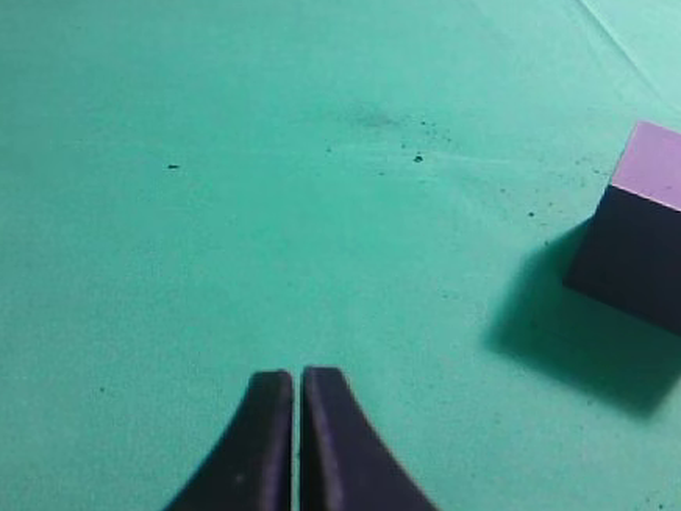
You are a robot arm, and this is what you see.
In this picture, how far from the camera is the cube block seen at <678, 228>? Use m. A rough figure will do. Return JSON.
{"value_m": 0.32}
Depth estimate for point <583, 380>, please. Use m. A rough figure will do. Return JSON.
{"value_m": 0.32}
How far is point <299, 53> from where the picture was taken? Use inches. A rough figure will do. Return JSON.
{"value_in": 19}
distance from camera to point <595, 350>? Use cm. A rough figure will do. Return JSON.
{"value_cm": 33}
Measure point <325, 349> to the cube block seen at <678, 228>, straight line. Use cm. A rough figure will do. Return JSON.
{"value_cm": 15}
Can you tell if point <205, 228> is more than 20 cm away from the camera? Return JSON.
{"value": true}
